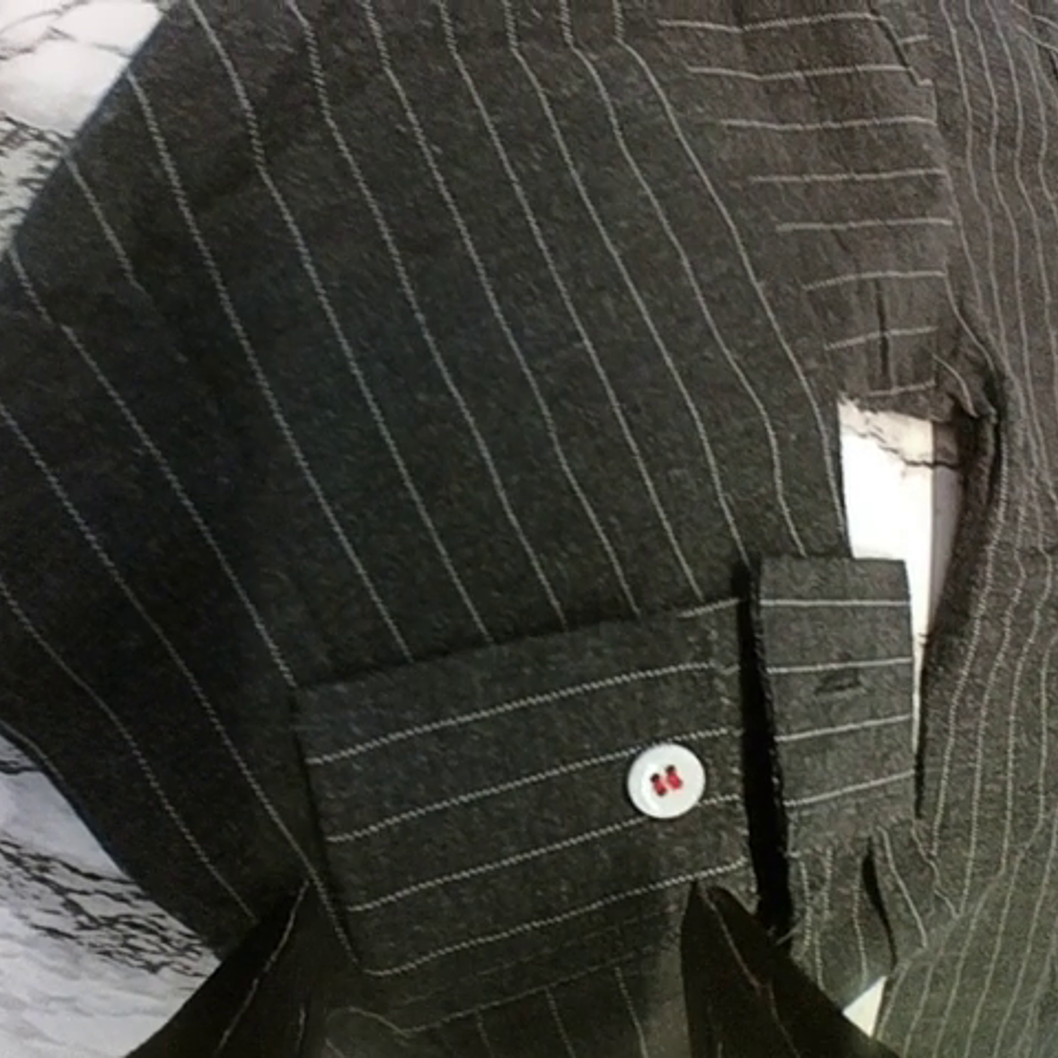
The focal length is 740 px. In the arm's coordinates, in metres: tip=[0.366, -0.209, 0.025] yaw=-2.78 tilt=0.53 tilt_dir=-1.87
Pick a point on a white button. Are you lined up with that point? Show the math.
White button: pixel (668, 772)
Where the gripper would land: (495, 916)
Error right in the image ≈ 0.027 m
Error up in the image ≈ 0.019 m
Image right, in the arm's axes = (cos(yaw), sin(yaw)) = (cos(-2.78), sin(-2.78)) = (-0.935, -0.354)
Image up, in the arm's axes = (-sin(yaw), cos(yaw)) = (0.354, -0.935)
Move = error right * image right + error up * image up = 0.027 * (-0.935, -0.354) + 0.019 * (0.354, -0.935) = (-0.019, -0.027) m
Goal = tip + move = (0.366, -0.209) + (-0.019, -0.027) = (0.347, -0.236) m
Distance to move = sqrt((-0.019)^2 + (-0.027)^2) = 0.033 m
Lined up (within 0.02 m)? 0.033 >= 0.02, so no
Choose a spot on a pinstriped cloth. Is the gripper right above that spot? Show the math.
Pinstriped cloth: pixel (369, 483)
Where the gripper would land: (495, 916)
Error right in the image ≈ -0.014 m
Error up in the image ≈ 0.061 m
Image right, in the arm's axes = (cos(yaw), sin(yaw)) = (cos(-2.78), sin(-2.78)) = (-0.935, -0.354)
Image up, in the arm's axes = (-sin(yaw), cos(yaw)) = (0.354, -0.935)
Move = error right * image right + error up * image up = -0.014 * (-0.935, -0.354) + 0.061 * (0.354, -0.935) = (0.035, -0.052) m
Goal = tip + move = (0.366, -0.209) + (0.035, -0.052) = (0.401, -0.261) m
Distance to move = sqrt(0.035^2 + (-0.052)^2) = 0.063 m
Lined up (within 0.02 m)? 0.063 >= 0.02, so no
